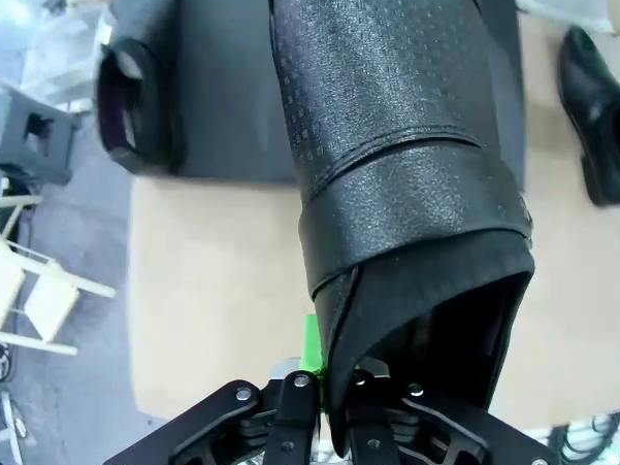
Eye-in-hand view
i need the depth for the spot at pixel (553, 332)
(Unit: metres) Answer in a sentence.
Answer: The estimated depth of the spot at pixel (553, 332) from the camera is 0.398 m.
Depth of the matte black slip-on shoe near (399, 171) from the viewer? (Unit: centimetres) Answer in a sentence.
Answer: The matte black slip-on shoe near (399, 171) appears at a camera distance of 8.8 cm.
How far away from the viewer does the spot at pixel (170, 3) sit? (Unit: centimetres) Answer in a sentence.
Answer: From the lens, the spot at pixel (170, 3) is about 33.4 cm away.
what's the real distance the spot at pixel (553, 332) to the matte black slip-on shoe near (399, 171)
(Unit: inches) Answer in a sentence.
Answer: The matte black slip-on shoe near (399, 171) lies at a distance from the spot at pixel (553, 332) of about 17.7 in.
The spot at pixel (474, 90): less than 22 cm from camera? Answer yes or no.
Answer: Yes
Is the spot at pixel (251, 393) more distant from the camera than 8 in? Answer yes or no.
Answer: No
